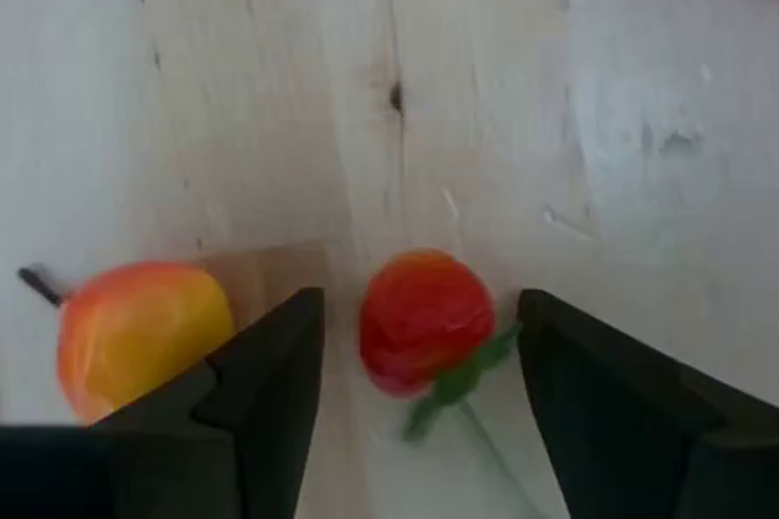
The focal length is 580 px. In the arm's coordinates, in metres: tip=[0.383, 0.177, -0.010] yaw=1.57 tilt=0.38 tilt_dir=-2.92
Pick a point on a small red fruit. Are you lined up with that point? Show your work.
Small red fruit: pixel (424, 320)
Where the gripper would land: (423, 310)
Offset right in the image ≈ 0.000 m
Offset up in the image ≈ -0.001 m
Image right, in the arm's axes = (cos(yaw), sin(yaw)) = (cos(1.57), sin(1.57)) = (0.001, 1.000)
Image up, in the arm's axes = (-sin(yaw), cos(yaw)) = (-1.000, 0.001)
Move = offset right × image right + offset up × image up = 0.000 × (0.001, 1.000) + (-0.001) × (-1.000, 0.001) = (0.001, 0.000) m
Target = tip + move = (0.383, 0.177) + (0.001, 0.000) = (0.384, 0.177) m
Distance to move = √(0.001² + 0.000²) = 0.001 m
Lined up (within 0.02 m)? 0.001 < 0.02, so yes
